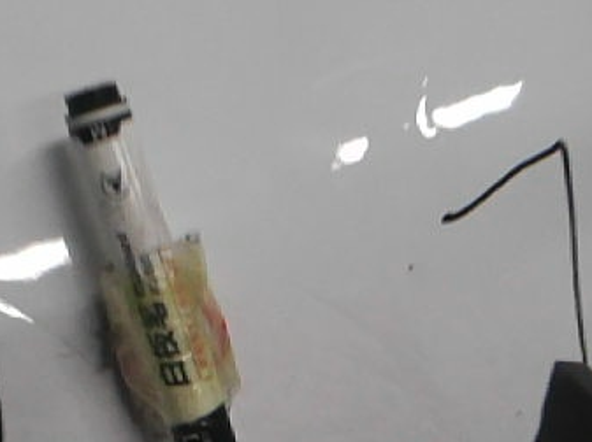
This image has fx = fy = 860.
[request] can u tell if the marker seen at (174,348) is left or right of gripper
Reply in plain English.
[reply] Left, as far as I can tell.
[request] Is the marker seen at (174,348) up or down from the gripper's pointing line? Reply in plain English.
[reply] The gripper should go down.
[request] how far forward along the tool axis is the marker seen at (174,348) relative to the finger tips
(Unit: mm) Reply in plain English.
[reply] Still 76 millimeters.
